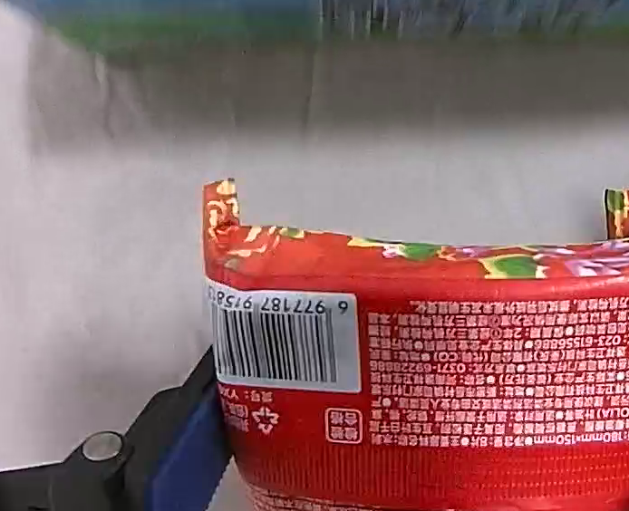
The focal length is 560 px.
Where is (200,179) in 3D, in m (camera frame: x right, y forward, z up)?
(-0.052, 0.244, 0.032)

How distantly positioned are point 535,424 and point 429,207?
6.51 inches

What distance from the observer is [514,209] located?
23.5cm

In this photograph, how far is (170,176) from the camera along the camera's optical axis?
0.804 ft

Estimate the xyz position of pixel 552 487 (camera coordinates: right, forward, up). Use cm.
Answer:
(3.8, 8.2, -4.1)

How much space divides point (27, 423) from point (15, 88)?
0.169 metres

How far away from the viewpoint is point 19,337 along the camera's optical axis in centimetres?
25.6

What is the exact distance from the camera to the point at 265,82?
0.785ft

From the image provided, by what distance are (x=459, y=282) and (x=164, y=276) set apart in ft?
0.629

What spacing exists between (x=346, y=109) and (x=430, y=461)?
180 mm

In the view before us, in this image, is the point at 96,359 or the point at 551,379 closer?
the point at 551,379

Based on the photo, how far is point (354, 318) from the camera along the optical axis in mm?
84

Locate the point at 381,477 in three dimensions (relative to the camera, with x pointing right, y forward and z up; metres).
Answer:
(0.010, 0.089, -0.038)

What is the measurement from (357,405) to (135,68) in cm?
21.1

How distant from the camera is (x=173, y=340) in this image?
250 mm

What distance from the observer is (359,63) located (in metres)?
0.235

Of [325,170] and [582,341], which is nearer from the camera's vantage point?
[582,341]

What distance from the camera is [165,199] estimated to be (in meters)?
0.246

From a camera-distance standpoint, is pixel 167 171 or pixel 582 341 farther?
pixel 167 171

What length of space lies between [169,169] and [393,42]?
116 mm

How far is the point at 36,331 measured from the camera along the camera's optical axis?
25.5 centimetres
